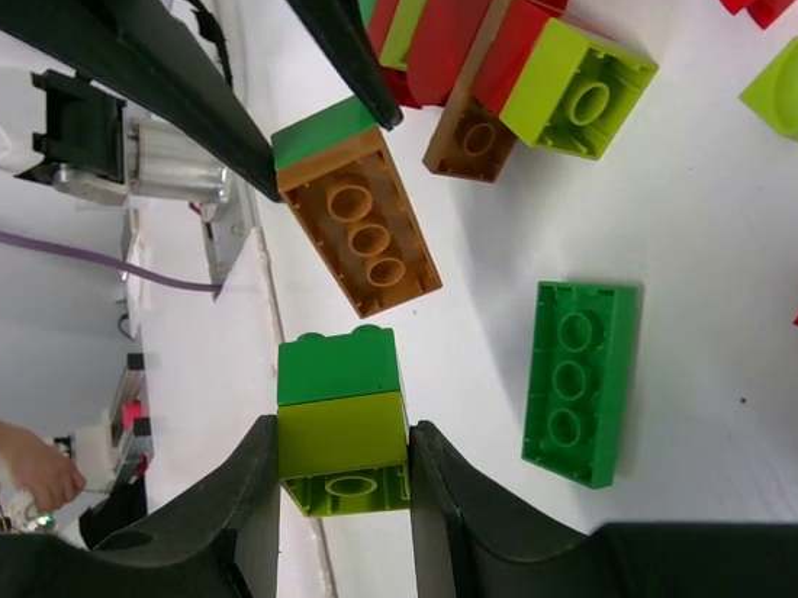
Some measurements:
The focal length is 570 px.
To slide the green tile at 585,321 toward the long green brick at 301,140, which way should I push it, right or left, from the camera's view?
(A) left
(B) right
Answer:
(A) left
Of the long green brick at 301,140 or the green tile at 585,321, which one would someone be wrong to call the one on the left in this photo?
(A) the long green brick
(B) the green tile
Answer:
(B) the green tile
